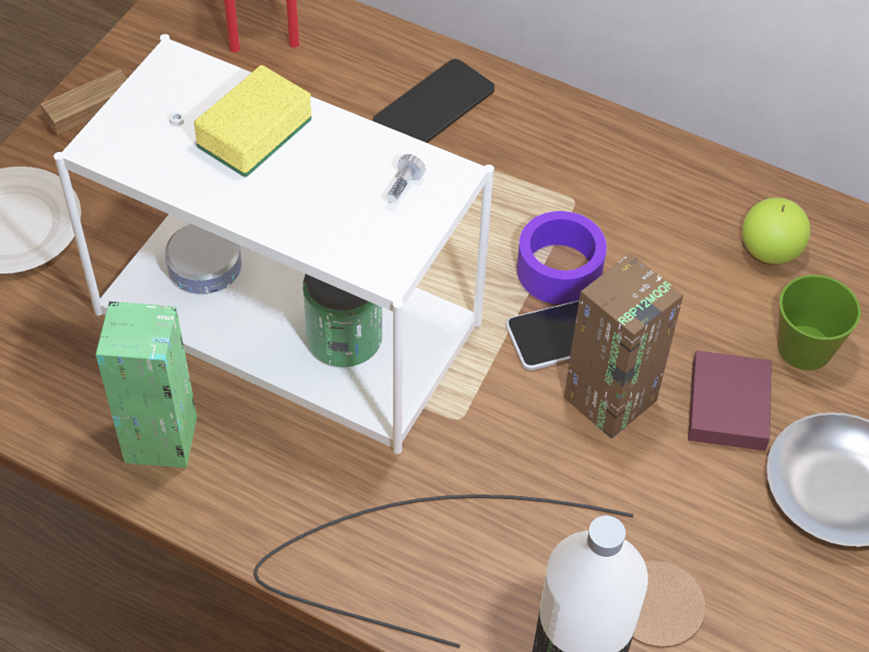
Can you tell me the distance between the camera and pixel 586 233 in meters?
1.84

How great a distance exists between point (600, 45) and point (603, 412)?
25.80 inches

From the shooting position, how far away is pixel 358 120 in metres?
1.63

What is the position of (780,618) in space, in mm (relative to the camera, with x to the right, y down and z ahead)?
(352, 297, 1602)

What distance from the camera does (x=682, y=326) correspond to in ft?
5.95

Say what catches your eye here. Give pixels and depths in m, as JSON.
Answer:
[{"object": "cup", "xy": [815, 317], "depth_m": 1.801}, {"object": "can", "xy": [202, 260], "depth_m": 1.788}]

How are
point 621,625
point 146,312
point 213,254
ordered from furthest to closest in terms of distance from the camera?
1. point 213,254
2. point 146,312
3. point 621,625

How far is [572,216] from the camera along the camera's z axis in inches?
72.56

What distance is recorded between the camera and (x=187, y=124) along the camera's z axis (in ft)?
5.31

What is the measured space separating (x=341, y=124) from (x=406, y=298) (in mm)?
224

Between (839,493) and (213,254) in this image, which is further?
(213,254)

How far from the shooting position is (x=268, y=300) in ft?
5.91

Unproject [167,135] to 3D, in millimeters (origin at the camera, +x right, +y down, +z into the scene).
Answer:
(-272, -194, 1610)

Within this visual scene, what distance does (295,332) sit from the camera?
1775 mm

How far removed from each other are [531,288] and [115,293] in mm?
477

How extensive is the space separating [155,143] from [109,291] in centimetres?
26.3

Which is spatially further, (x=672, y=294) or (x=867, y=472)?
(x=867, y=472)

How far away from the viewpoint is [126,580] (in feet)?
7.50
